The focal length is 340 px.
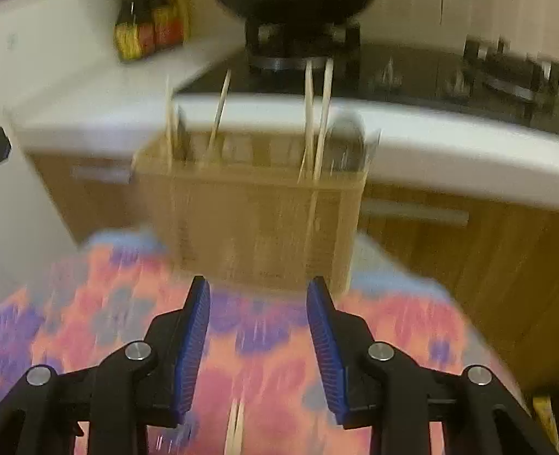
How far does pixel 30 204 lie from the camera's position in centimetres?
56.4

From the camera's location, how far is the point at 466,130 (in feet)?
1.104

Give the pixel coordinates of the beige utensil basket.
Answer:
(257, 224)

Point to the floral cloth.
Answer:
[131, 333]

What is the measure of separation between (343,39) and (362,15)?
269mm

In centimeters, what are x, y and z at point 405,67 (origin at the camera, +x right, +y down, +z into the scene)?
(22.4, -27.5, 50.9)

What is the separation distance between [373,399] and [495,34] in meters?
0.949

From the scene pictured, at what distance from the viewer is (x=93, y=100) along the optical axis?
0.517 metres

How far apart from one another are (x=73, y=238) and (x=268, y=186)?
676mm

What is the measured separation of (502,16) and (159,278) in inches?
37.69

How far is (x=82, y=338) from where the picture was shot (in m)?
0.292

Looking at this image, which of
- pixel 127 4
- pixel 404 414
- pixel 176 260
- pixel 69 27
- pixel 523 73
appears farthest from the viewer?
pixel 127 4

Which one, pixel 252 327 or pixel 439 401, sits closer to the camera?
pixel 439 401

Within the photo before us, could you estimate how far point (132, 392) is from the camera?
0.209 ft

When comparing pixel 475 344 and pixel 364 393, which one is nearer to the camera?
pixel 364 393

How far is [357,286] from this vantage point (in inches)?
12.97

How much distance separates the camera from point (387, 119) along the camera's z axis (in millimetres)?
360

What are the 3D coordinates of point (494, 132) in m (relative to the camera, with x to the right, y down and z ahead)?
(0.263, -0.110, 0.334)

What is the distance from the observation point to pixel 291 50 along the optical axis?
1.753 feet
